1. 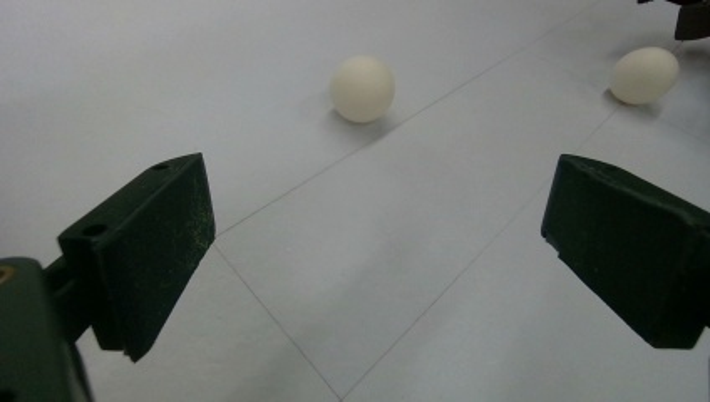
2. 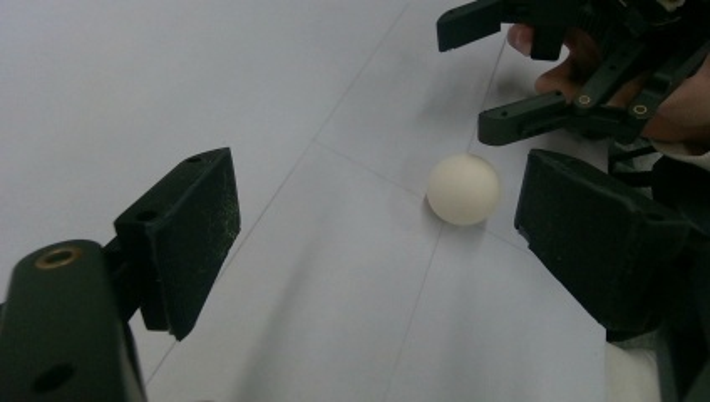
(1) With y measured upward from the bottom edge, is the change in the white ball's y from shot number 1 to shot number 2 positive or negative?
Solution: negative
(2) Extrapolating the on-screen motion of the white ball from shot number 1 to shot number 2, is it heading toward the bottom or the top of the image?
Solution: the bottom
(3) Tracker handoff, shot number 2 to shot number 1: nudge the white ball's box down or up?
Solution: up
